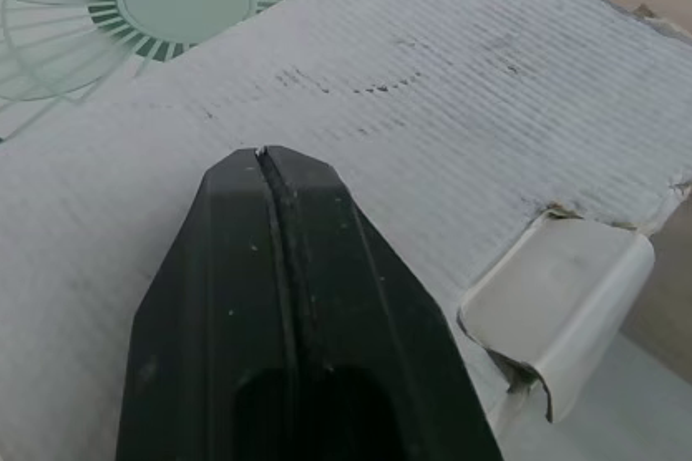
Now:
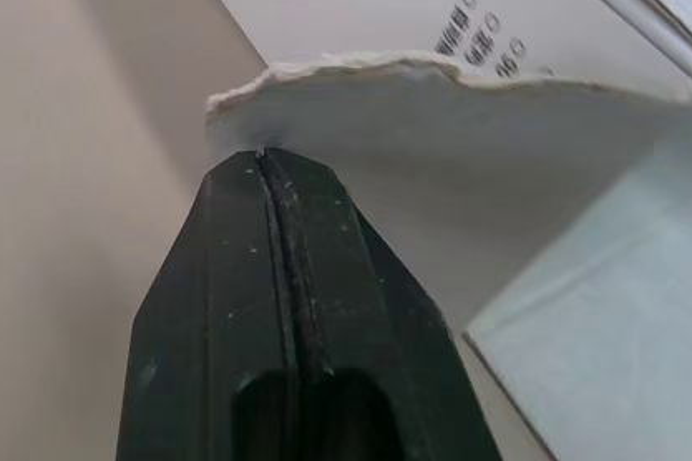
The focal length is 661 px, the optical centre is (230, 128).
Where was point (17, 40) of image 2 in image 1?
out of view
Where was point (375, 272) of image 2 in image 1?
on the gripper
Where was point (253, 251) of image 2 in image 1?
on the gripper
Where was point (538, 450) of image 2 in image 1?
out of view
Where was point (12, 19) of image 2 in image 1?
out of view
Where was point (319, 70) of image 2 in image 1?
moved
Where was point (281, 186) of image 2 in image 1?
on the gripper
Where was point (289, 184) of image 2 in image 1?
on the gripper
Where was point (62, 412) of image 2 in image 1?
out of view
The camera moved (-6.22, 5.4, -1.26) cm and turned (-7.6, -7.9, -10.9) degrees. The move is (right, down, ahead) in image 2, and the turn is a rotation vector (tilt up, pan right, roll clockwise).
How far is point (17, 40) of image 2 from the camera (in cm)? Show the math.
Same point in image 1: out of view, so can't triangulate
Depth ~ 18.2 cm
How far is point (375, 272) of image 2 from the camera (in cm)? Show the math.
Same point in image 1: it moves with the camera, so can't triangulate
Depth ~ 6.8 cm
